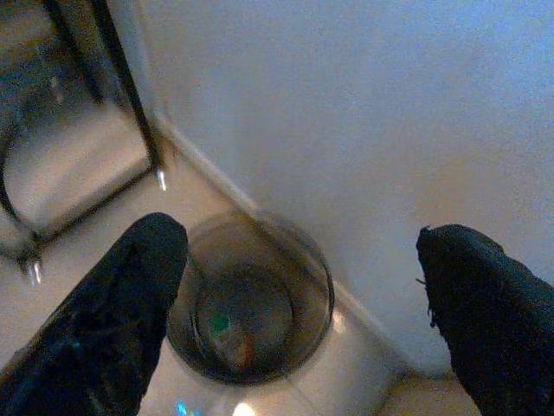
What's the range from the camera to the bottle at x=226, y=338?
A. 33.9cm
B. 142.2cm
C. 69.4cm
C
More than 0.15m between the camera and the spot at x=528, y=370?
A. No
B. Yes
A
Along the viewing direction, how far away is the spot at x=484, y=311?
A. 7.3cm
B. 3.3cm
A
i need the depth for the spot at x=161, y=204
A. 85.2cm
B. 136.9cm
A
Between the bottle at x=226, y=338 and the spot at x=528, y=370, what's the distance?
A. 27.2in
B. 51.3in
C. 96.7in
A
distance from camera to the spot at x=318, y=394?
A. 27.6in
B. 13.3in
A
